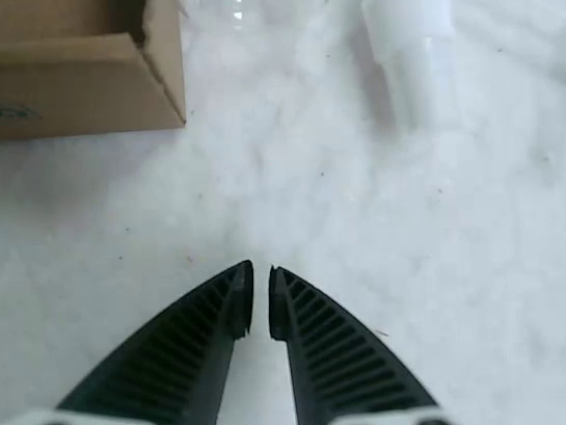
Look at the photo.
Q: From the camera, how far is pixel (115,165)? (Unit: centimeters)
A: Pixel (115,165) sits about 14.6cm away.
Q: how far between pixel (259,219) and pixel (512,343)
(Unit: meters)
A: roughly 0.087m
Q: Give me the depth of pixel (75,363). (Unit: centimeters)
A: Maybe 14.1cm.
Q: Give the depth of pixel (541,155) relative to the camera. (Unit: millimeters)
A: Pixel (541,155) sits about 149mm away.
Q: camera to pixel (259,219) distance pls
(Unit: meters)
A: About 0.146m.
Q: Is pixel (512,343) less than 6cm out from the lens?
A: No
